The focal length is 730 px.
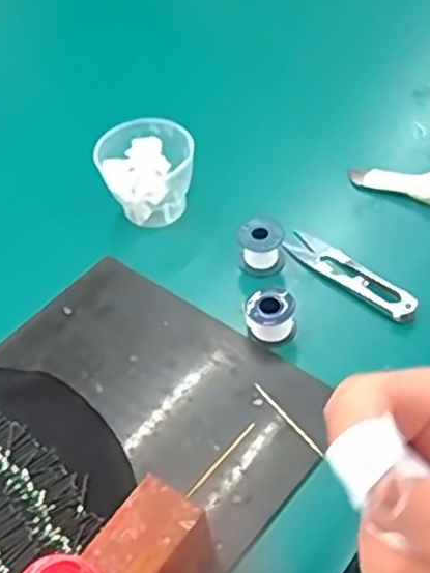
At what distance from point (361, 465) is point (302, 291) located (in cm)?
30.2

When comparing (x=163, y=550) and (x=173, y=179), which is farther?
(x=173, y=179)

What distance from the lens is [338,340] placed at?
1.483 feet

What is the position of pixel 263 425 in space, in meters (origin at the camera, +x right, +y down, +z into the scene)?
(0.027, 0.077, 0.394)

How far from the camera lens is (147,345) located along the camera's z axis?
43.8cm

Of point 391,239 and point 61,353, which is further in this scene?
point 391,239

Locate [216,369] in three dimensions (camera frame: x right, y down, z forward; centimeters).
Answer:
(0.1, 4.9, 42.1)

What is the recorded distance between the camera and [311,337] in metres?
0.458

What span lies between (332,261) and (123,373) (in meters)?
0.152

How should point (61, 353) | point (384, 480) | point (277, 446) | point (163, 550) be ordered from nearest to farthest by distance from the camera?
point (384, 480) < point (163, 550) < point (277, 446) < point (61, 353)

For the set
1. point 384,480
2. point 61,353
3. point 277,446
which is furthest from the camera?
point 61,353

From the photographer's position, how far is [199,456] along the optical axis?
38.5 cm

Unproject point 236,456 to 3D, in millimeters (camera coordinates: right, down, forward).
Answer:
(12, 91, 383)

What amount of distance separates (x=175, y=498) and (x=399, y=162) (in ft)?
1.111

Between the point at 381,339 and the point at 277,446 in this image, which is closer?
the point at 277,446

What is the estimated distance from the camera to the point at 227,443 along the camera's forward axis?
0.388 metres

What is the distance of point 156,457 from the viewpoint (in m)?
0.387

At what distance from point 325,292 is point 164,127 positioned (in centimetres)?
16.1

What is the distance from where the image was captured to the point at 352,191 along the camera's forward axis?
1.714 feet

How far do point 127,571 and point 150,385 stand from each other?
0.451ft

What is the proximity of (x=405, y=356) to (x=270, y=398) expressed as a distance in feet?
0.319

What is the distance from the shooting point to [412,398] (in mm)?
204

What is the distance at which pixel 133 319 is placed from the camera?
1.485ft
